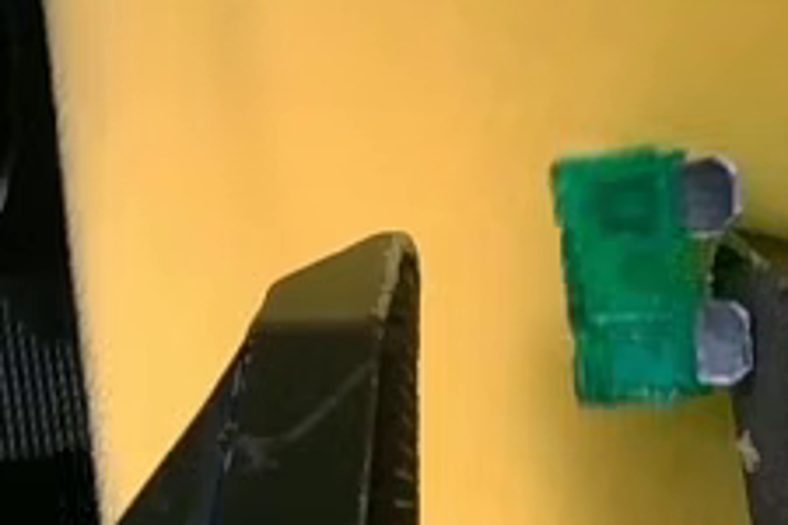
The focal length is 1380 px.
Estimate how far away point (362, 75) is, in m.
0.13
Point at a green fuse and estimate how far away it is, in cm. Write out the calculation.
Position in the image: (646, 215)
Edge pixels: (641, 148), (671, 399)
Apparent size = √((671 - 641)² + (399 - 148)²) = 253 px
True size ≈ 1.7 cm
Distance from the camera = focal length · true size / apparent size = 1380 · 1.7 / 253 = 9.3 cm
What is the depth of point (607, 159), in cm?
9.5
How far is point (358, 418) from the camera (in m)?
0.07
